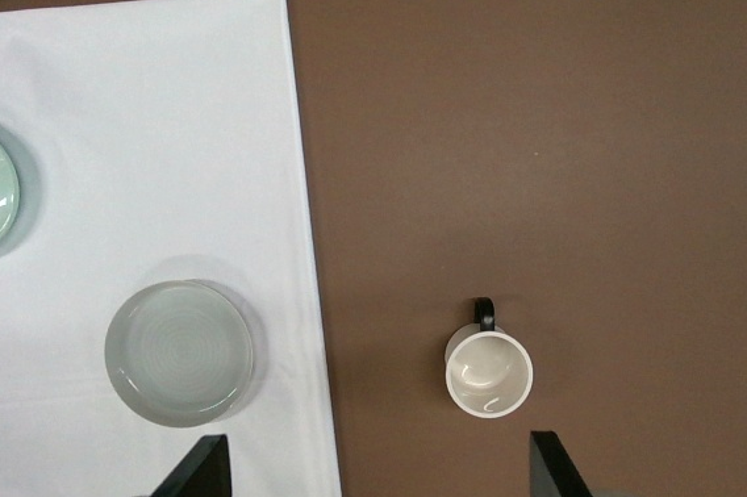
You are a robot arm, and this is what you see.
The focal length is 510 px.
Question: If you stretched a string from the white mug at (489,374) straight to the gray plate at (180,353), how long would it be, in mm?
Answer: 385 mm

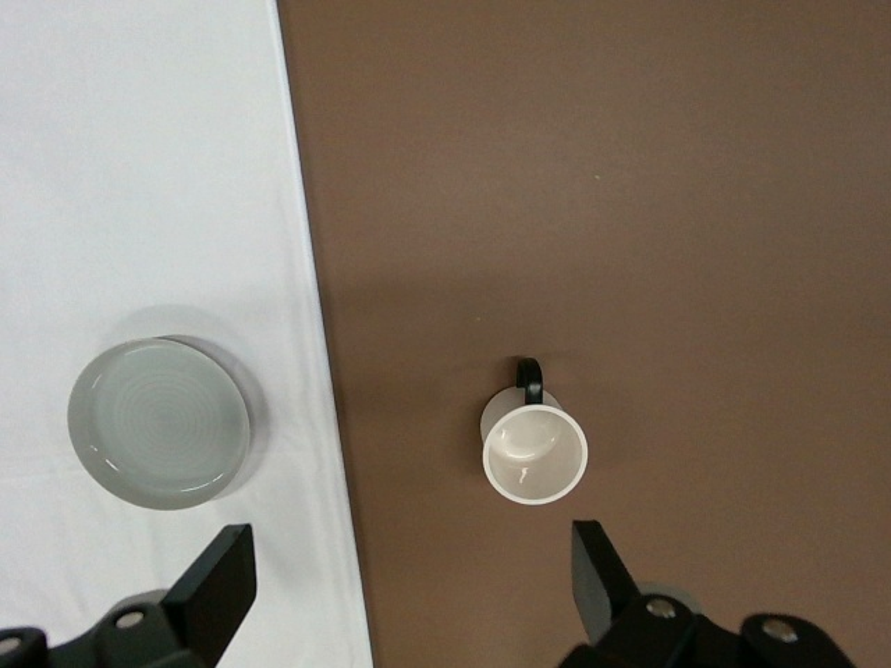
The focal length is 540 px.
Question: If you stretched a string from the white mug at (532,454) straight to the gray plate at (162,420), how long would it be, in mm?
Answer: 385 mm

